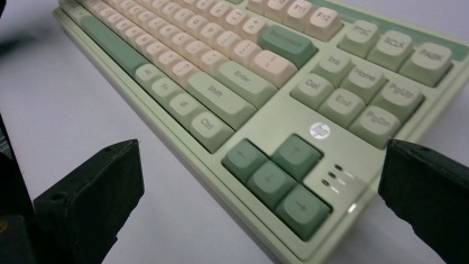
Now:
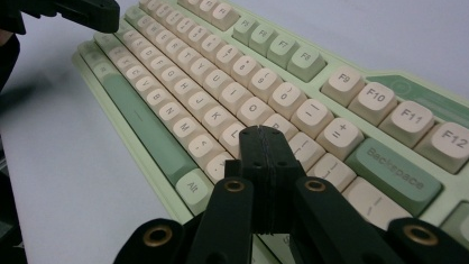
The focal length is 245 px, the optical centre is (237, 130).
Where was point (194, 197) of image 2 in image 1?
[148, 76]
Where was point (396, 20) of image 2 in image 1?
out of view
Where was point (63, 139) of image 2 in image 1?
[44, 73]
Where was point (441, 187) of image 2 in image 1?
[316, 49]
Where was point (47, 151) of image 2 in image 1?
[30, 82]
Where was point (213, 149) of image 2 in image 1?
[164, 49]
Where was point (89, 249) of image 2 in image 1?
[65, 139]
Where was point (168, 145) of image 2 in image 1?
[131, 52]
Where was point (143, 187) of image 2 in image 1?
[111, 95]
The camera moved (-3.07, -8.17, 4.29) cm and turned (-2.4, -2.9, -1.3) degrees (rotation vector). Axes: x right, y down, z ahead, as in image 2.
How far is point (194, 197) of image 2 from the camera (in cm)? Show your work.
Match in image 1: (148, 76)
Lens distortion: small
With the camera's turn undone = (148, 76) rotated by (2.4, 2.9, 1.3) degrees = (162, 64)
Parallax in y = 64 − 197 = -133 px
Pixels from centre = 64 − 130 = -66 px
Depth = (focal length × move down − pixels from centre × move ahead) / parallax = (245 × (-8.17) − (-66) × 4.29) / (-133) = (-2001.65 − (-283.14)) / (-133) = -1718.51 / (-133) = 12.9 cm
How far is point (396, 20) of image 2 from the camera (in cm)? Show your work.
Match in image 1: out of view, so can't triangulate
Estimated depth ≈ 19.9 cm
